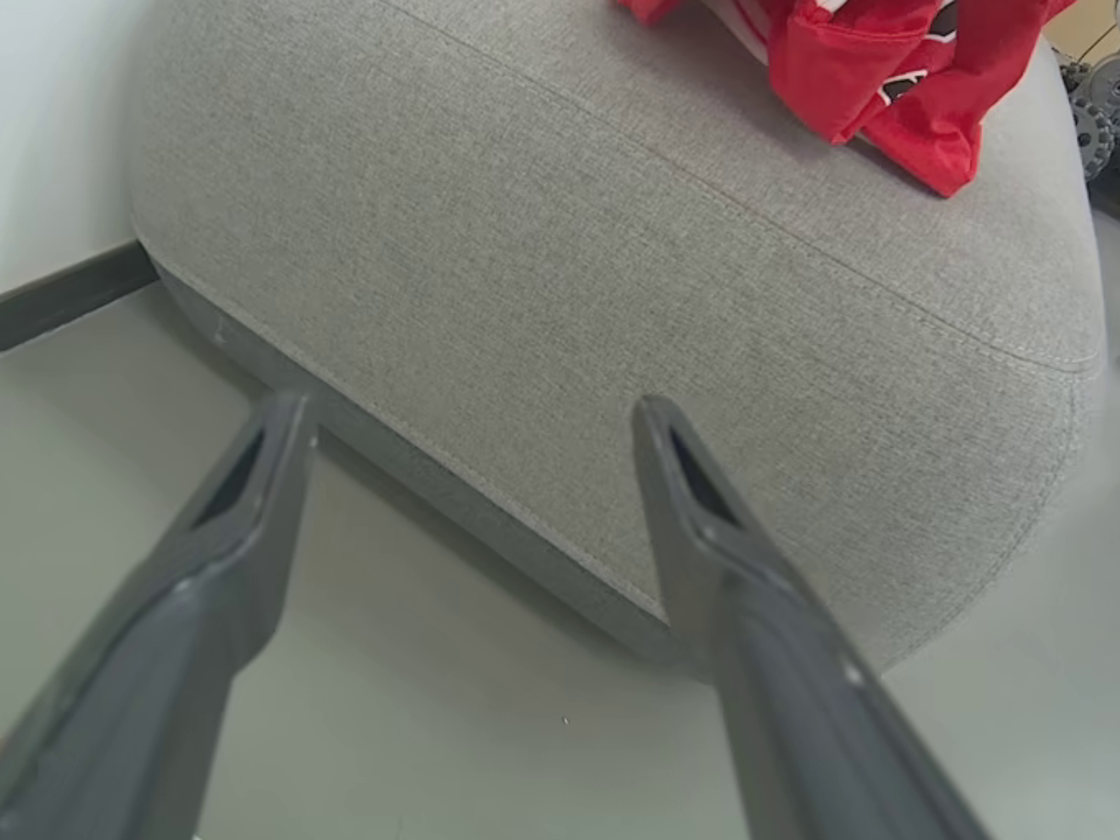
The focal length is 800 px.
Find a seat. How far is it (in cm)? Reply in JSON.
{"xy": [560, 177], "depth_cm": 36.6}
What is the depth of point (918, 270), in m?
0.344
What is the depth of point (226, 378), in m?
0.601
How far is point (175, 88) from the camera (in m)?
0.441
